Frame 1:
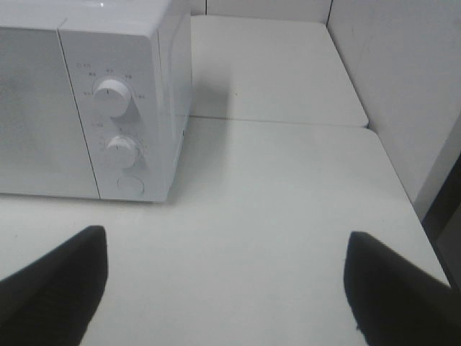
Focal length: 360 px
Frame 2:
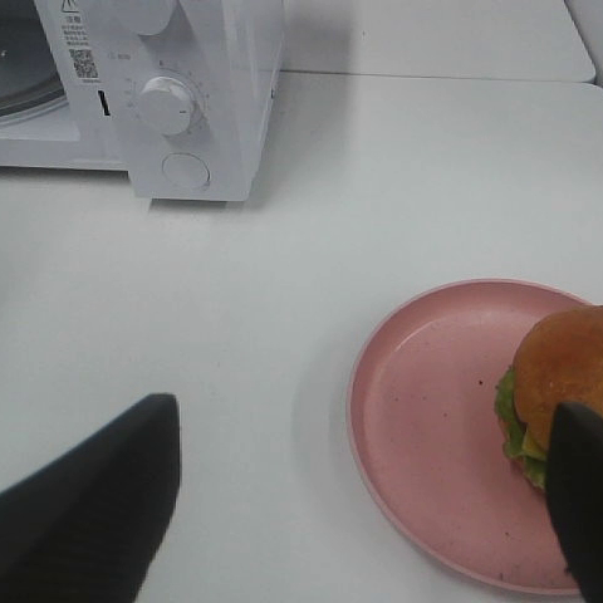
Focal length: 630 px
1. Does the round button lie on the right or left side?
left
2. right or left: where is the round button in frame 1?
left
